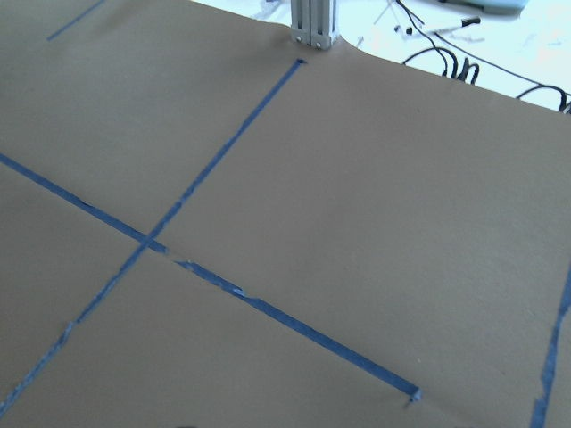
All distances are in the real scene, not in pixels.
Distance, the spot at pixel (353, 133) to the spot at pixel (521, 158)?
197 millimeters
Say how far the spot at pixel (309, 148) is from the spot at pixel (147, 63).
299 millimeters
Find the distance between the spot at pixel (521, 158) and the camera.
482 millimeters
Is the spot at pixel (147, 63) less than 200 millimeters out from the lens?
no
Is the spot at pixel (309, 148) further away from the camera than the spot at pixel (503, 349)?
yes
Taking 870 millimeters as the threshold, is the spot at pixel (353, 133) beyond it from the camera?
no
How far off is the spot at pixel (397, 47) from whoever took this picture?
759 millimeters
